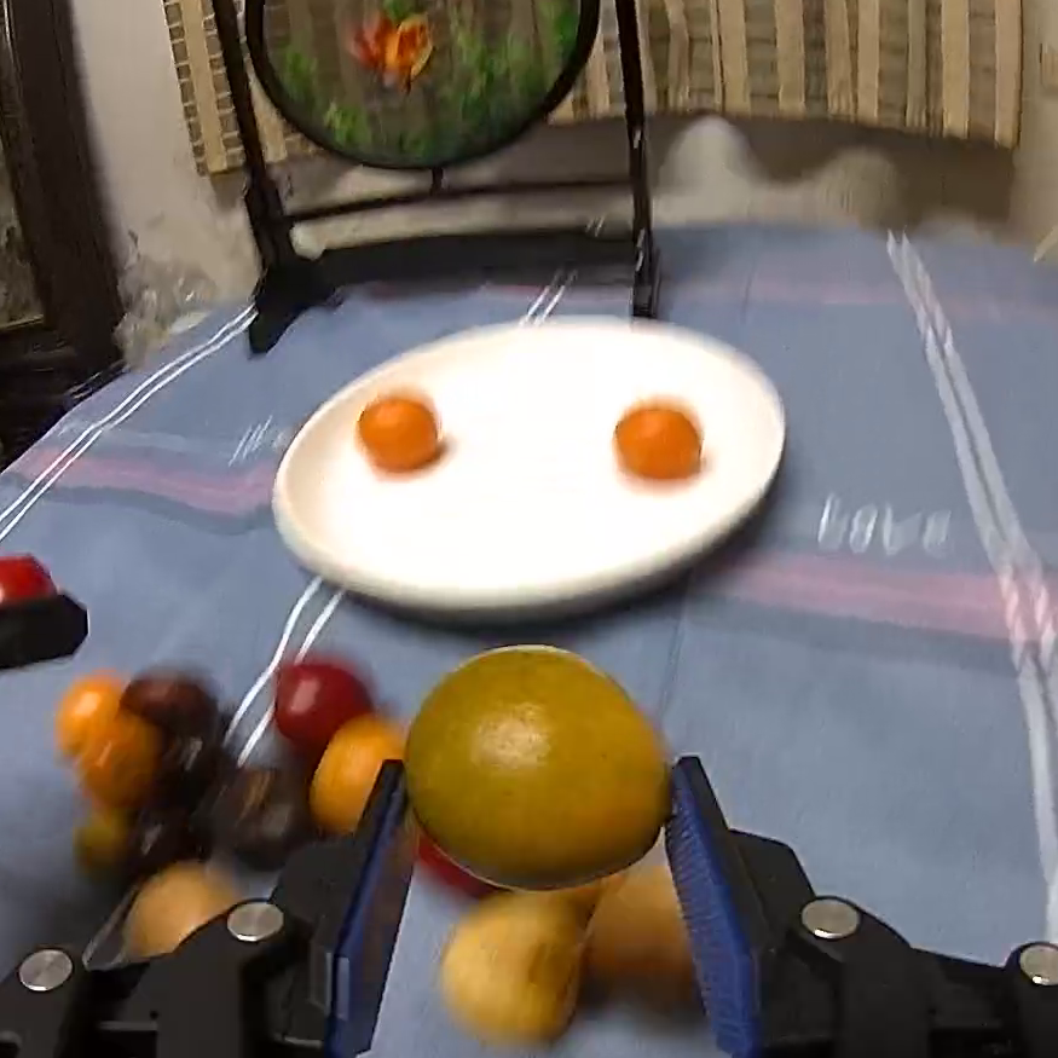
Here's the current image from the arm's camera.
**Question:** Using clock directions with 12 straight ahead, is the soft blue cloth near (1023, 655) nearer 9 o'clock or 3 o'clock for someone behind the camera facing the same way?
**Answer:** 3 o'clock

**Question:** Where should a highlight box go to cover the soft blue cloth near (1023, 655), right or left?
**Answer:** right

